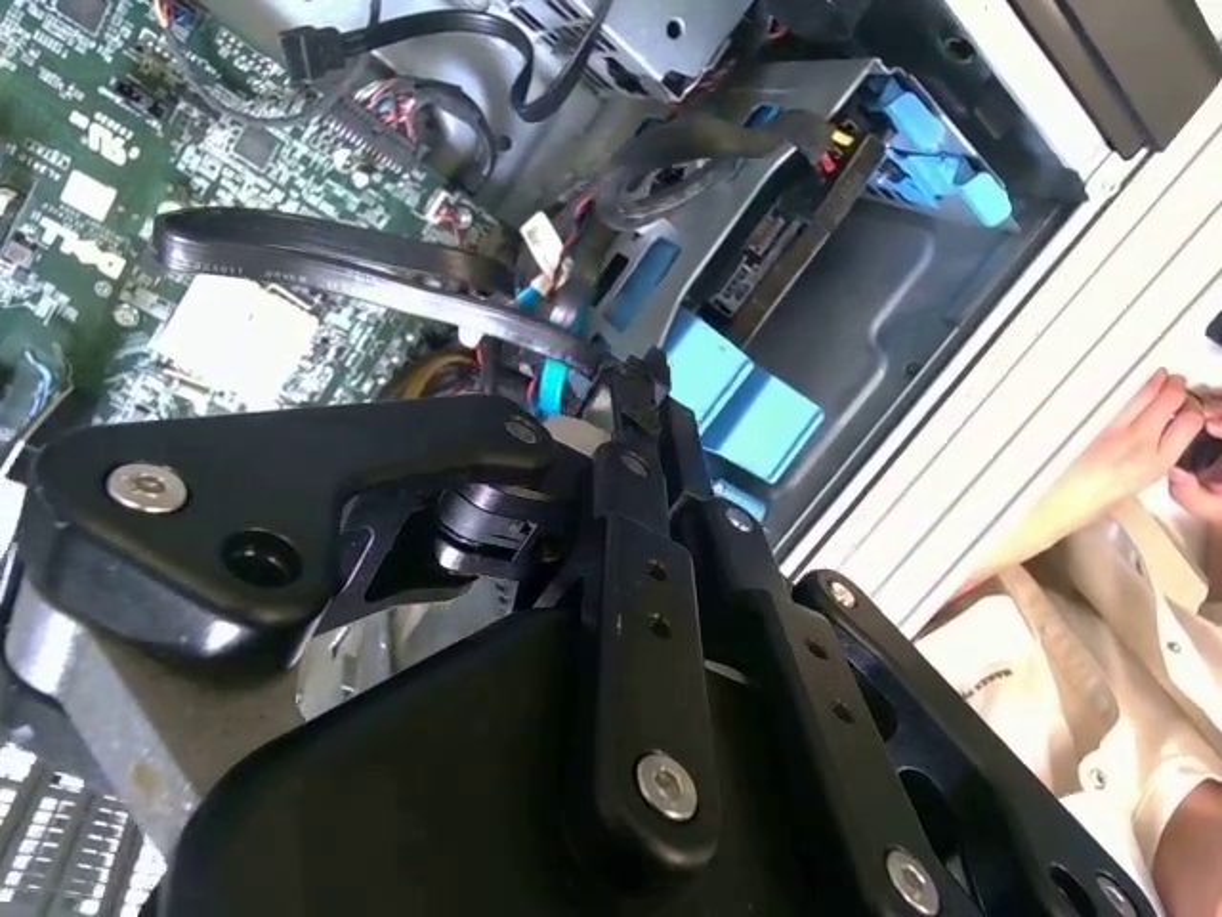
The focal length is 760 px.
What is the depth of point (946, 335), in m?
0.212
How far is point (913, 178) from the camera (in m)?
0.215
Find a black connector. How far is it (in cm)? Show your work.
Pixel: (316, 52)
Edges: (283, 55), (346, 55)
Size in pixels = 346 - 283 = 63 px
Physical size ≈ 1.9 cm
Depth = focal length · physical size / size in pixels = 760 · 1.9 / 63 = 22.9 cm
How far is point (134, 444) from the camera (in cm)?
7.3
